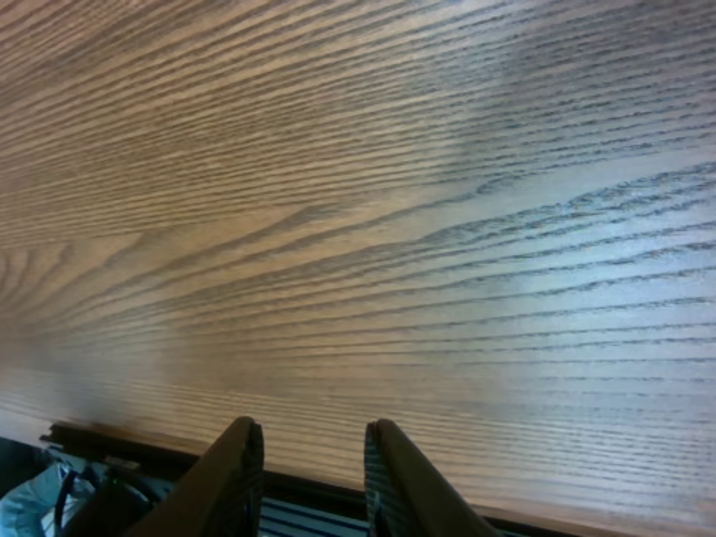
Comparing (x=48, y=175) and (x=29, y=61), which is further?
(x=48, y=175)

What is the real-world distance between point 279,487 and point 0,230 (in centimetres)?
26.2

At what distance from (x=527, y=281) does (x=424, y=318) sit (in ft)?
0.154

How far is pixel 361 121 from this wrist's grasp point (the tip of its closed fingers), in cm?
11.6

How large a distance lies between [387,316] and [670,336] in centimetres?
10.4

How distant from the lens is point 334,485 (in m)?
0.327

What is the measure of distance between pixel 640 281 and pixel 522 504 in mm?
152

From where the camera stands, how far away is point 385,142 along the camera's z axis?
17.2 cm

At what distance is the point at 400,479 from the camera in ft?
0.223

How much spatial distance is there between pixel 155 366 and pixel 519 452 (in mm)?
236

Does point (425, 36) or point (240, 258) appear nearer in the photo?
point (425, 36)

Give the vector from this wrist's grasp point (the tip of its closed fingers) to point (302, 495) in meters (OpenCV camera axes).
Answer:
(-0.030, 0.123, 0.237)

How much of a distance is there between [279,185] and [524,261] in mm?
99

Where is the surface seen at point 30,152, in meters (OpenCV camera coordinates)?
(-0.178, -0.063, 0.245)

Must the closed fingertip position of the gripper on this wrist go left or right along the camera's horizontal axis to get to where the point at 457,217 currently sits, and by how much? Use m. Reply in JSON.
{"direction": "right", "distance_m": 0.045}

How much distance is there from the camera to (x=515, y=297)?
0.625ft

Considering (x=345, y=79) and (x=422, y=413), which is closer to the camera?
(x=345, y=79)

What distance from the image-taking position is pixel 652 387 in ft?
0.630

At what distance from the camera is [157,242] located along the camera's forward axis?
250 millimetres

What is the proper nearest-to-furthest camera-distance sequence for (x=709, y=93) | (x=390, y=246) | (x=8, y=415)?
(x=709, y=93), (x=390, y=246), (x=8, y=415)

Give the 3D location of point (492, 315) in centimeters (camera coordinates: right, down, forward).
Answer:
(5.3, 1.9, 19.9)

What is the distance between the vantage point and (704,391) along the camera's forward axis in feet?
0.607

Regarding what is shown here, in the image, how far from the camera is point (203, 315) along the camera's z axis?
0.272 meters

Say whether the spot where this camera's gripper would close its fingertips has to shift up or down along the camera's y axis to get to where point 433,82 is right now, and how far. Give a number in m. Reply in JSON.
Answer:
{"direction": "up", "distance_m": 0.093}

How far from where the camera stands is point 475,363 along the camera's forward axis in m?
0.217

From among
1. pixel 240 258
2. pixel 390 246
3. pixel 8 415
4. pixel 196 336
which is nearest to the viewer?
pixel 390 246

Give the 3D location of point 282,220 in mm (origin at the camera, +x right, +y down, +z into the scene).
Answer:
(-33, -21, 209)
